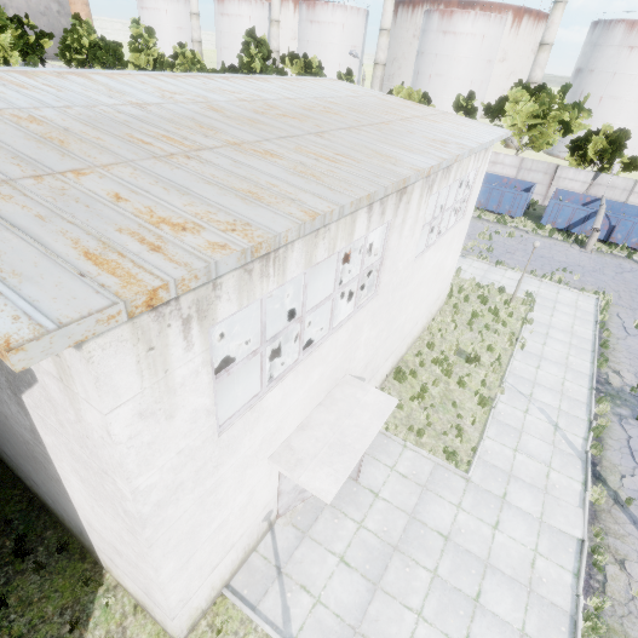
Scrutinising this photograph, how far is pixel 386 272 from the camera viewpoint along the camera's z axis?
9.87m

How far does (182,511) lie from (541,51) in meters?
72.7

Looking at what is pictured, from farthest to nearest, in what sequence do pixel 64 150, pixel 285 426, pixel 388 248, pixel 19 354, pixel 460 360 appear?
pixel 460 360 → pixel 388 248 → pixel 285 426 → pixel 64 150 → pixel 19 354

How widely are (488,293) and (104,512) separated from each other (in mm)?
19809

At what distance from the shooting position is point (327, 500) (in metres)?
7.33

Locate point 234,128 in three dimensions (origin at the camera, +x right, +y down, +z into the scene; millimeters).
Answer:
(-1717, -3884, 7912)

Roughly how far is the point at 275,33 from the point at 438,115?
77676mm

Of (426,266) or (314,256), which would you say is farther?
(426,266)

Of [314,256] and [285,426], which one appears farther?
[285,426]

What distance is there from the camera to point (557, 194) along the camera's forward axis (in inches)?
1293

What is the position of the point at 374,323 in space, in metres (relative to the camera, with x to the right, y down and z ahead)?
(1.55, 0.13, 10.64)

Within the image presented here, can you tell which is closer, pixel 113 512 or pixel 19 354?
pixel 19 354

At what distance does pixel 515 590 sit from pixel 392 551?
2897 millimetres

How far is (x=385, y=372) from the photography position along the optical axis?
1401 cm

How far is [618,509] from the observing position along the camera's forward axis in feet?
35.9

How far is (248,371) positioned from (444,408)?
23.5 ft

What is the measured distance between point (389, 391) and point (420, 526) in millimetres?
4612

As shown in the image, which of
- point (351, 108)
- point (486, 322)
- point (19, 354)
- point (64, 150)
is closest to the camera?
point (19, 354)

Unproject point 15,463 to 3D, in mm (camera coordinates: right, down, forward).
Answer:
(-7078, 3359, 9267)

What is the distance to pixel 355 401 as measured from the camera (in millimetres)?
9402

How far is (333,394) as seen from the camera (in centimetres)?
954

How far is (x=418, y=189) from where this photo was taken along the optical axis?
31.1 ft

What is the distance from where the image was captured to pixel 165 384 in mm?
4563
